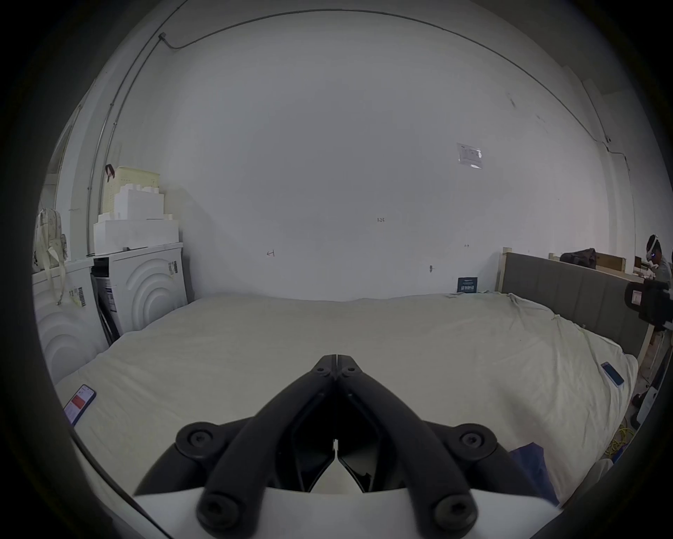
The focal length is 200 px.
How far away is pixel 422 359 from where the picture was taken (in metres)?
0.529

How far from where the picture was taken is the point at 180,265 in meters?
0.988

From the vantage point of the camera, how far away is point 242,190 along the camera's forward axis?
1.061 metres

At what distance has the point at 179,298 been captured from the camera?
96.8cm

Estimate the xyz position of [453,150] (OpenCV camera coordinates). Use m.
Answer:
(0.770, -0.799, 1.019)

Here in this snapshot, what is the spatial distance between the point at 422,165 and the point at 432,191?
0.174 m

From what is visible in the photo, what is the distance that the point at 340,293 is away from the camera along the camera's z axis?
1174 millimetres

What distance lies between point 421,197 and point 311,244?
0.719 m

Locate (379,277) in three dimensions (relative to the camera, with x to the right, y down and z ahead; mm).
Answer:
(250, 43, 1160)

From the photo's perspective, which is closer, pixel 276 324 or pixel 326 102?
pixel 276 324

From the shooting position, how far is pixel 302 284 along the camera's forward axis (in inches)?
45.76

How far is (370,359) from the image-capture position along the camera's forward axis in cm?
54.7

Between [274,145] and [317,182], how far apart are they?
1.218 feet

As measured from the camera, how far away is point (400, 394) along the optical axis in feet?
1.316

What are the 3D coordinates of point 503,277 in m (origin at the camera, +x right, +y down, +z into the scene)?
(1.162, 0.048, 1.070)

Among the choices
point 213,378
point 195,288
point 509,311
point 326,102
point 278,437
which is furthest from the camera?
point 195,288

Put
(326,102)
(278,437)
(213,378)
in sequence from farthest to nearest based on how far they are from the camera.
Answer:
(326,102)
(213,378)
(278,437)

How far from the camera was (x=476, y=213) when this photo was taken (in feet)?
3.597

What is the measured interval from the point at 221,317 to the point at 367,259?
32.62 inches

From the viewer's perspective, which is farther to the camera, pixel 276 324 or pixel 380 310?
pixel 380 310

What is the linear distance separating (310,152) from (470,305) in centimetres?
125.0

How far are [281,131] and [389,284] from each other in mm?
1153

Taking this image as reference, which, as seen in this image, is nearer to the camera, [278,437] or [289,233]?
[278,437]
